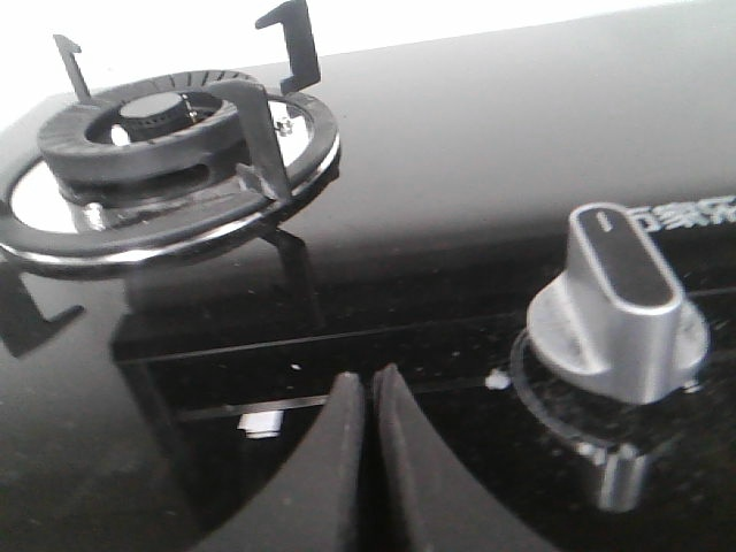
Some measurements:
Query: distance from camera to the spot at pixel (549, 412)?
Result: ~16.3 centimeters.
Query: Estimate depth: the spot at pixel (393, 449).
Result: ~8.4 centimeters.
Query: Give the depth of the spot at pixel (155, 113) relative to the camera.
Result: ~34.7 centimeters.
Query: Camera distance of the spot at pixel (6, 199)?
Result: ~33.4 centimeters.
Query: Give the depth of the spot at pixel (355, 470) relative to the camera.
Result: ~7.9 centimeters.
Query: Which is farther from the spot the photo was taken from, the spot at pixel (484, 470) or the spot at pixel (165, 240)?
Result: The spot at pixel (165, 240).
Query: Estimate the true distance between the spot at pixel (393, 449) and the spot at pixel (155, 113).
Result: ~31.6 centimeters.
